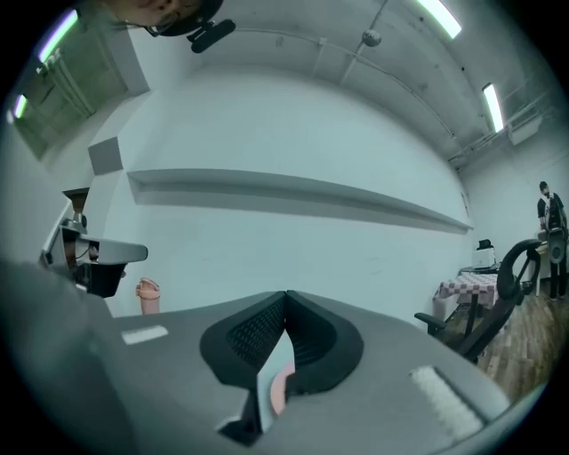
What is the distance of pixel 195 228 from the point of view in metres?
0.651

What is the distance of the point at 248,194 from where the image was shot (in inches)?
30.04

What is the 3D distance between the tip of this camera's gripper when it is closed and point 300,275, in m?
0.640

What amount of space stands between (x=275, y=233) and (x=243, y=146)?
0.514 metres

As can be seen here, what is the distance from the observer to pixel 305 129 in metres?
0.779

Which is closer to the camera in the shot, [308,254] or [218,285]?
[218,285]

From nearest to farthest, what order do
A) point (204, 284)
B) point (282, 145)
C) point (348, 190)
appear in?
point (204, 284) < point (282, 145) < point (348, 190)

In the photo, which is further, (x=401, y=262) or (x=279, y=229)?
(x=401, y=262)

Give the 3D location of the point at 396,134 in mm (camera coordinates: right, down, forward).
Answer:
(1273, -1054, 1122)

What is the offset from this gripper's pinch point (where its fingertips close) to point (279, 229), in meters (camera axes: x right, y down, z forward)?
(-0.033, -0.026, 0.640)

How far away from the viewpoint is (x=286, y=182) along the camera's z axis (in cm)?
72.9

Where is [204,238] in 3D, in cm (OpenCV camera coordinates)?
(-44.3, 7.3, 64.9)

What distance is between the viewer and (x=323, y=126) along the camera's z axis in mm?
827

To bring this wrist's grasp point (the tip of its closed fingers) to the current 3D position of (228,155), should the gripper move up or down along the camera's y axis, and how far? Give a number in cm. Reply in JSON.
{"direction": "up", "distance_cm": 41.7}

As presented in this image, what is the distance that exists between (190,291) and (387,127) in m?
2.258

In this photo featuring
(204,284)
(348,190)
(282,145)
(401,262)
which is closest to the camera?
(204,284)

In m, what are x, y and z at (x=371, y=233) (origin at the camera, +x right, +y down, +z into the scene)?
(0.610, 0.061, 0.875)

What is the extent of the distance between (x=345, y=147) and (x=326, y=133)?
0.539ft

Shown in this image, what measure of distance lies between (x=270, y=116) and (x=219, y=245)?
2.873ft

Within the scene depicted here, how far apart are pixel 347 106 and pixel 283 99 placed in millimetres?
698

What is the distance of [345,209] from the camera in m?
0.878

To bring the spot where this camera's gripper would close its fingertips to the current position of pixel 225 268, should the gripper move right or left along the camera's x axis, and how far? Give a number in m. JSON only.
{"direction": "left", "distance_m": 0.308}

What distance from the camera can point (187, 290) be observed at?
21.96 inches

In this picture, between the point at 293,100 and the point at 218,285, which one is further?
the point at 293,100

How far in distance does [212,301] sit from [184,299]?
15.9 centimetres

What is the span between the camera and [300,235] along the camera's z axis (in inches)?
30.03

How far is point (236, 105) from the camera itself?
72.9 centimetres
